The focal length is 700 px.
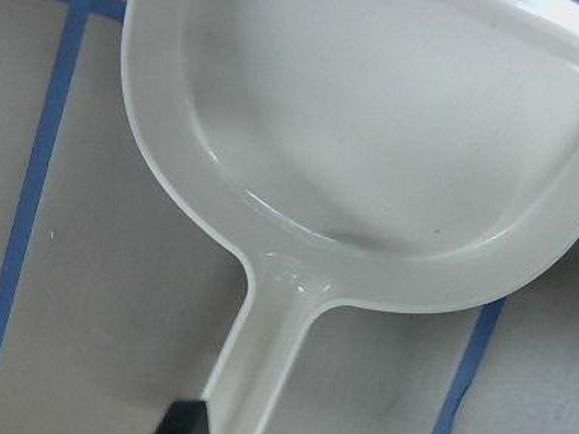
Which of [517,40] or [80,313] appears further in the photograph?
[80,313]

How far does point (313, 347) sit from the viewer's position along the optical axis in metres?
0.345

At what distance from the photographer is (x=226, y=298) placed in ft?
1.155

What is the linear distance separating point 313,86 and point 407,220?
0.078 meters

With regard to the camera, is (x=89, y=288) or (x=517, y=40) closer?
(x=517, y=40)

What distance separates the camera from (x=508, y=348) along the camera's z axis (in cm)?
34.0

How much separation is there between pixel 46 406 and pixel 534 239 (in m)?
0.257

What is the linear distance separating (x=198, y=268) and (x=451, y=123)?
142mm

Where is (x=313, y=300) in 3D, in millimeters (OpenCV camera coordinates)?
(11, 38, 320)

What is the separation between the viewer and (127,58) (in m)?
0.330

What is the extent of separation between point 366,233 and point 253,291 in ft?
0.208

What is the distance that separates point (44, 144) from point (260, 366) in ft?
0.499

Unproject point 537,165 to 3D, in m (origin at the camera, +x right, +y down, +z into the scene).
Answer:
(0.120, -0.025, 0.332)

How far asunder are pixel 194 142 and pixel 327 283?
9.2 cm

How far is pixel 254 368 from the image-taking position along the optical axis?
0.321 metres

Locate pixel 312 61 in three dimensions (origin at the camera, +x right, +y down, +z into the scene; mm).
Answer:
(11, -74, 338)

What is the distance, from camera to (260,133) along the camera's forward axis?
0.343 metres

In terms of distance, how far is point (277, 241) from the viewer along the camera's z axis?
1.101 ft

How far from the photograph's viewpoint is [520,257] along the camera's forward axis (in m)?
0.327

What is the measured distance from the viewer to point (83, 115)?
1.164 ft
